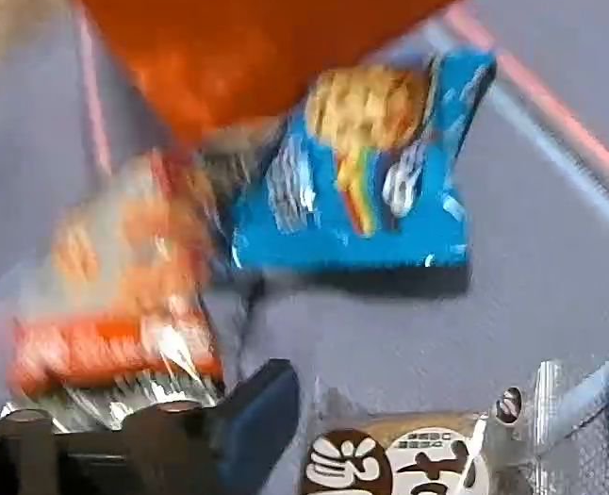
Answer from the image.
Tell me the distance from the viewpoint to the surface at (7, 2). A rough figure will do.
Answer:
Approximately 73 cm
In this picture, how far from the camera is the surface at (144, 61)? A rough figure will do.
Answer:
Approximately 23 cm
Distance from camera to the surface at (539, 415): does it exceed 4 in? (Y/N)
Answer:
Y
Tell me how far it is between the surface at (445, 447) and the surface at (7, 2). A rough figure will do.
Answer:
Approximately 78 cm
